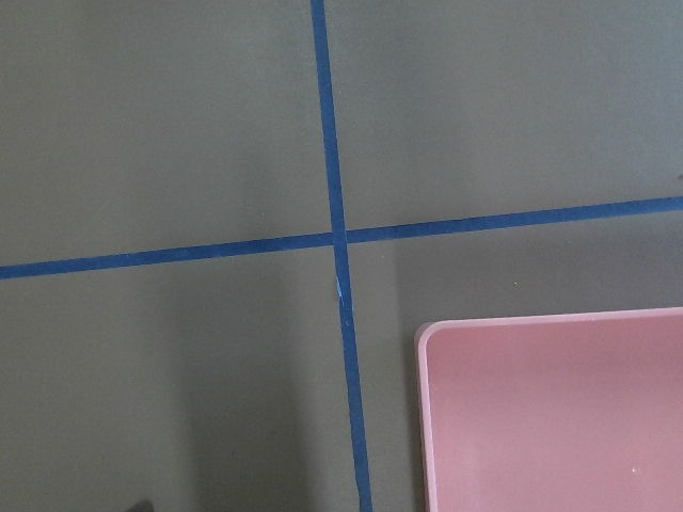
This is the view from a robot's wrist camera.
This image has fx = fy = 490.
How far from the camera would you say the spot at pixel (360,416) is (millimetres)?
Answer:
364 mm
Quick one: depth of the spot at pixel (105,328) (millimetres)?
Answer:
373 mm
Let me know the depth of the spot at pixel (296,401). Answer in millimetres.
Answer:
366 mm
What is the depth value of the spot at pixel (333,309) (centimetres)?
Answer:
36.9 cm
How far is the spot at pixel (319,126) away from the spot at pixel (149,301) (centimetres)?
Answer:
18.5 cm
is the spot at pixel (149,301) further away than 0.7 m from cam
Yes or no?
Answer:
no
